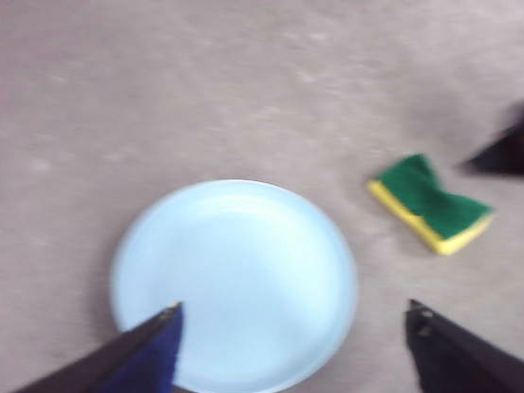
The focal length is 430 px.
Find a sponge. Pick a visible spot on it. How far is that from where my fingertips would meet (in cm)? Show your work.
Where the fingertips would meet: pixel (294, 315), depth ≈ 13.3 cm
Sponge: pixel (430, 201), depth ≈ 43.5 cm
Forward = object depth - fingertip depth = 43.5 - 13.3 = 30.2 cm
Right of the fingertips ≈ 13.7 cm
Down from the fingertips ≈ -5.4 cm
Total distance = √(forward² + right² + down²) = √(30.2² + 13.7² + (-5.4)²) = 33.6 cm
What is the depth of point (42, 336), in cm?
34.6
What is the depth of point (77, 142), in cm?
45.7
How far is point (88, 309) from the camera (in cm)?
36.2
